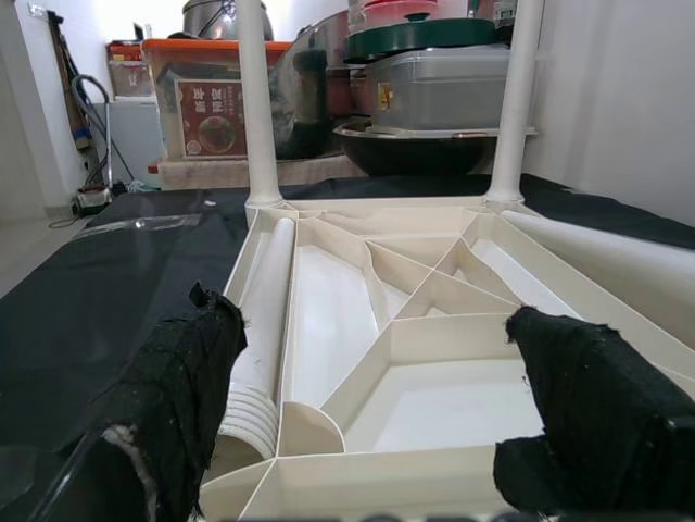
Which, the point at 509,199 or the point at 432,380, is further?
the point at 509,199

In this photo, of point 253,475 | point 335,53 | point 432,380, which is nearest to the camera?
point 253,475

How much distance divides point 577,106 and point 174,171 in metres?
0.87

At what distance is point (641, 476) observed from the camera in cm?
6.5

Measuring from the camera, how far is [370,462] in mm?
196

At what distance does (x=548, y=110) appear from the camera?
0.84 meters

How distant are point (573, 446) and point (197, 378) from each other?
0.07 metres

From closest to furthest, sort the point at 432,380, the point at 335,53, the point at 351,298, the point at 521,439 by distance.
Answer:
1. the point at 521,439
2. the point at 432,380
3. the point at 351,298
4. the point at 335,53

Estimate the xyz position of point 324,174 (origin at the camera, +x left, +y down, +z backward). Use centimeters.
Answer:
(7.2, -22.8, -115.9)

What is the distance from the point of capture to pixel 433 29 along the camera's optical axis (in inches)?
31.10

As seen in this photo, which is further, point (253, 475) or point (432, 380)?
point (432, 380)

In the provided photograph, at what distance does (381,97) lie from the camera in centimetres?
92.4

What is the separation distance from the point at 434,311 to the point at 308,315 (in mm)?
104

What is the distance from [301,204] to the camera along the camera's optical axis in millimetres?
595

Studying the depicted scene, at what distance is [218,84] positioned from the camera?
1045 millimetres

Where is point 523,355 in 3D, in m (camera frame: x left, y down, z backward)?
(-0.039, 0.021, -0.100)

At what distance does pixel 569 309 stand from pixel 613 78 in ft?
1.73

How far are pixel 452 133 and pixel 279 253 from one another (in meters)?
0.50

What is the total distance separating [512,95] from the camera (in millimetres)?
565

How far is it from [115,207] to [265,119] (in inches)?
12.32

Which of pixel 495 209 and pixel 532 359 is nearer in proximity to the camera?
pixel 532 359

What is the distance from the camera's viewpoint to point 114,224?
0.60 metres

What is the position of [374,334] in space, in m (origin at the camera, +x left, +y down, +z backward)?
(-0.017, 0.054, -0.342)
